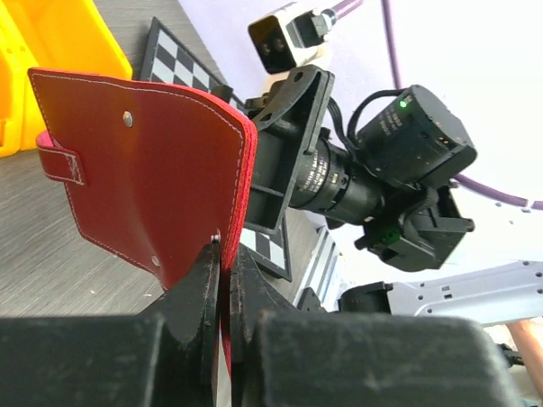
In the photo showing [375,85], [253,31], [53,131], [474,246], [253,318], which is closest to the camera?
[253,318]

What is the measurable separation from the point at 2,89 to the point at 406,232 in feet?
1.069

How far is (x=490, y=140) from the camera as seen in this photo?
0.690 metres

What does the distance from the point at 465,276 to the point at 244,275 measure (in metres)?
0.445

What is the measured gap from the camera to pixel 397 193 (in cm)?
32.4

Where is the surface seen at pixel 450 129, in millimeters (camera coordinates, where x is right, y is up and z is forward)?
(121, 51, 278)

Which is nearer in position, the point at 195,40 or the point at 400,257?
the point at 400,257

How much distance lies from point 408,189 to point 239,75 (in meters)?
0.523

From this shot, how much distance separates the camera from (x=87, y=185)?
191 millimetres

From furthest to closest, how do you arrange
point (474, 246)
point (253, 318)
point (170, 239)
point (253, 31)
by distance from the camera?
1. point (474, 246)
2. point (253, 31)
3. point (170, 239)
4. point (253, 318)

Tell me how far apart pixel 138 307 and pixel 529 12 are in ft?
2.231

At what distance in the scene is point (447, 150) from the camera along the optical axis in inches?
10.82

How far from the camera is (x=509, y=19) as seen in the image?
620 millimetres

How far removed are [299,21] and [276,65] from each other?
0.112 feet

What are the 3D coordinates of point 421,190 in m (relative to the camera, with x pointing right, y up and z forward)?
(0.115, 0.010, 0.314)

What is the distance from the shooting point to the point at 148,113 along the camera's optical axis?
0.469 feet

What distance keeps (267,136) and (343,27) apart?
0.531 m

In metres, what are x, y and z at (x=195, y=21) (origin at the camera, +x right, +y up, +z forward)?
(-0.145, 0.347, 0.726)

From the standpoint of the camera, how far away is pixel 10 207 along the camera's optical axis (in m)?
0.292

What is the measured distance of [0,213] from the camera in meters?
0.283

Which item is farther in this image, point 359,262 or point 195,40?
point 359,262

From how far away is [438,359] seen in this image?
1.29 inches
